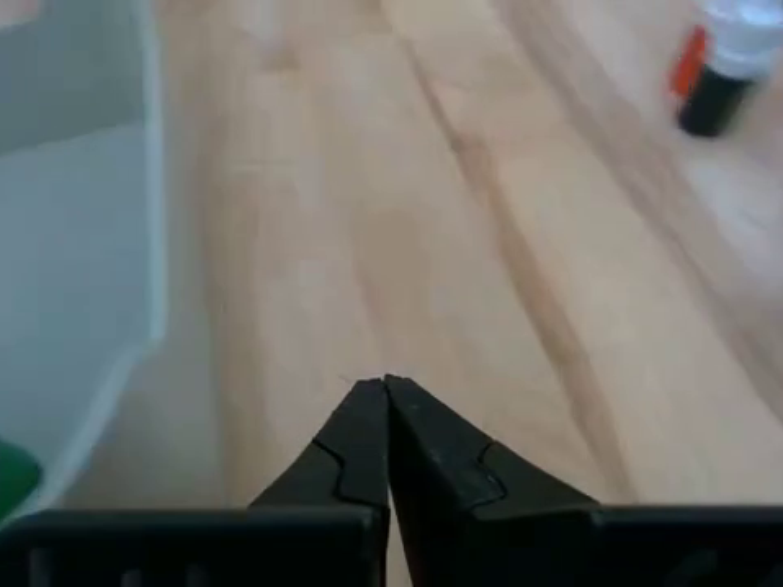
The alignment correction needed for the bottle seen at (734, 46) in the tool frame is 116 millimetres right and 74 millimetres up.
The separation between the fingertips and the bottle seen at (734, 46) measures 161 millimetres.
